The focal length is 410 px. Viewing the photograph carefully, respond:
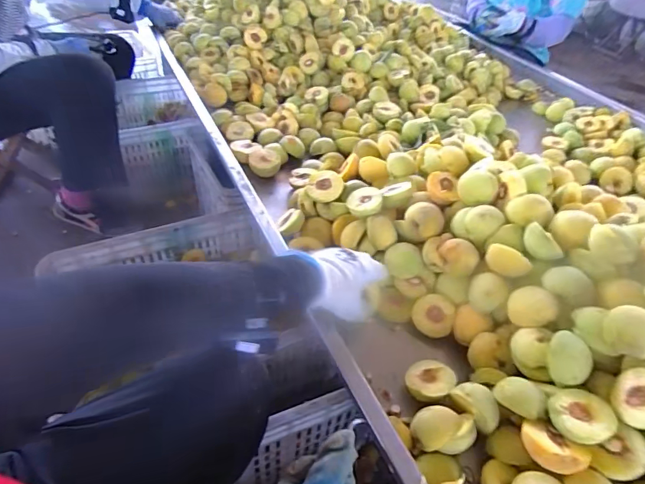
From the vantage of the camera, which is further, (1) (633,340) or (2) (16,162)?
(2) (16,162)

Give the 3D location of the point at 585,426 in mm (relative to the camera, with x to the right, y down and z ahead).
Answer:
(261, 183, 411)

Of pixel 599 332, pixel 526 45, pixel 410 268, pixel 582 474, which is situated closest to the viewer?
pixel 582 474

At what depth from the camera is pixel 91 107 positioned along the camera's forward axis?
108.2 cm

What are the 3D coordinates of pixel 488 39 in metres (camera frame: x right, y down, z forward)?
(0.619, -0.754, 1.524)

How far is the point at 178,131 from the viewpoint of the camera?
1238mm

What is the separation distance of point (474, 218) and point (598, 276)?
0.168 metres

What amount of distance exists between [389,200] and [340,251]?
18.4cm

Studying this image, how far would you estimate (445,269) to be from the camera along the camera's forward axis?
59.5 cm

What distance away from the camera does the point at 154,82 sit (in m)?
1.442

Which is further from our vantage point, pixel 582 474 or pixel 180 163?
pixel 180 163

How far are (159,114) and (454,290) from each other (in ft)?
4.242

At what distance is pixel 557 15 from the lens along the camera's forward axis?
1.545 meters

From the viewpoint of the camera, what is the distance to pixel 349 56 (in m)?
1.145

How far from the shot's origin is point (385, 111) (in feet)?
3.269

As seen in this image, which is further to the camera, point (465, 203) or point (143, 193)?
point (143, 193)

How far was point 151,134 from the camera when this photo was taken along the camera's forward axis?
1.213 metres

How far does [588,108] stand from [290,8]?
2.919ft

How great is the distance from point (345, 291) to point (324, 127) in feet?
1.889

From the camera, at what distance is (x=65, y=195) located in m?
1.136

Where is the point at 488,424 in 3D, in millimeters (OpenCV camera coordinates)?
(183, 201, 457)

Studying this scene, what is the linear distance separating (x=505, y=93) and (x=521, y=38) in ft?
1.514

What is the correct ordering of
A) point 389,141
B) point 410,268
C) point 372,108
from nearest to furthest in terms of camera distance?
1. point 410,268
2. point 389,141
3. point 372,108
